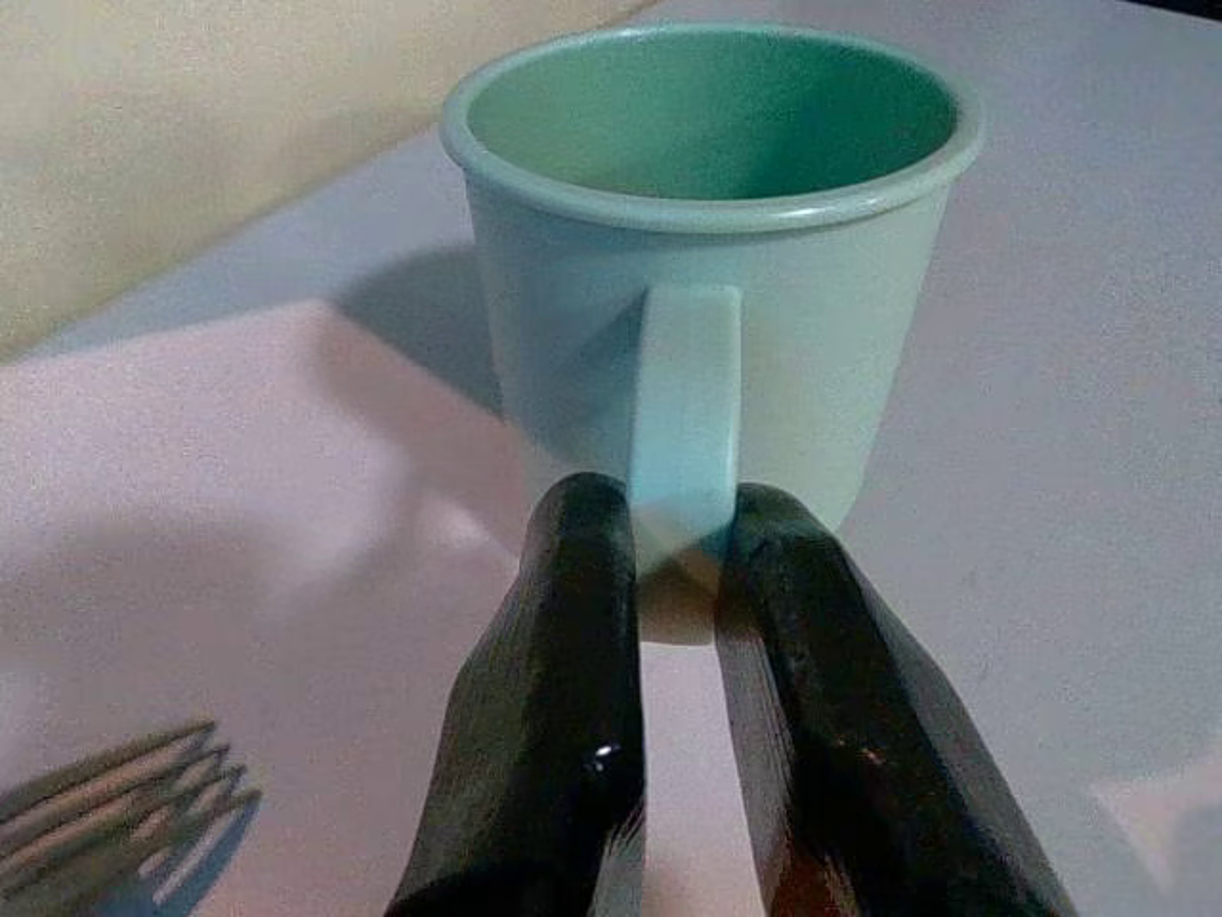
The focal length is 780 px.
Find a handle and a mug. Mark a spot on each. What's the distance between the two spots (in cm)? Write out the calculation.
Handle: pixel (690, 377), depth ≈ 9.1 cm
Mug: pixel (749, 276), depth ≈ 10.0 cm
Offset across the image ≈ 1.6 cm
Depth offset = 10.0 - 9.1 = 0.9 cm
Total distance = sqrt(offset across the image^2 + depth offset^2) = sqrt(1.6^2 + 0.9^2) = 1.8 cm
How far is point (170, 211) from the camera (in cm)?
27.6
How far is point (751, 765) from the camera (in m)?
0.080
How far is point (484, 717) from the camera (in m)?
0.062
